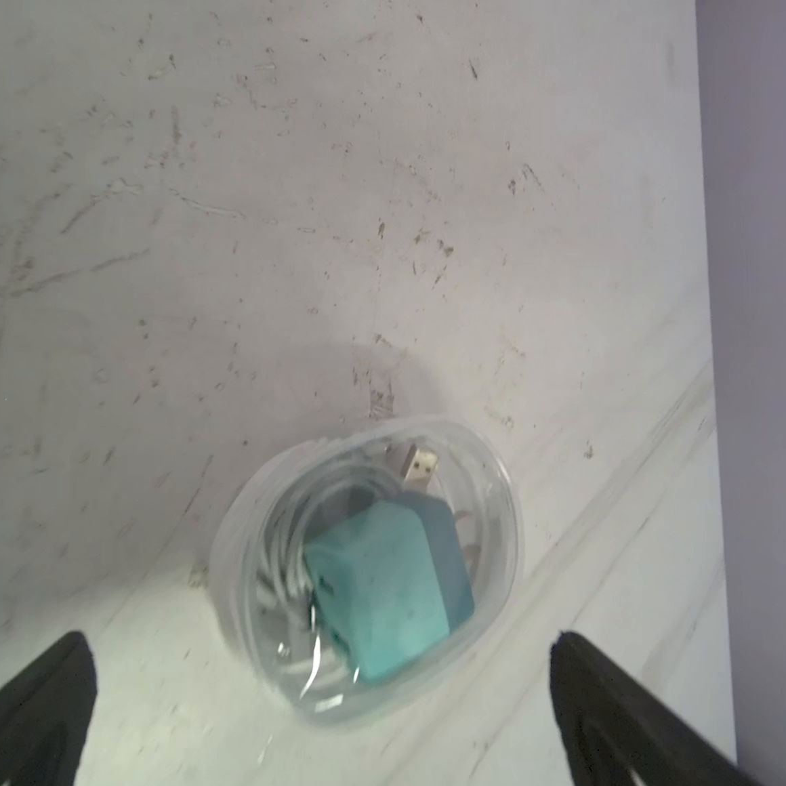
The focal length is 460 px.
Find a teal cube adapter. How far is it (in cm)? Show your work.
Location: (392, 585)
Edges: (353, 514), (433, 647)
Size in pixels = √((433 - 353)² + (647 - 514)²) = 155 px
Physical size ≈ 4.6 cm
Distance from the camera = focal length · physical size / size in pixels = 460 · 4.6 / 155 = 13.7 cm
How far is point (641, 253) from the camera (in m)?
0.312
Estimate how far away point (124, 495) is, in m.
0.132
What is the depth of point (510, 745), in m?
0.218
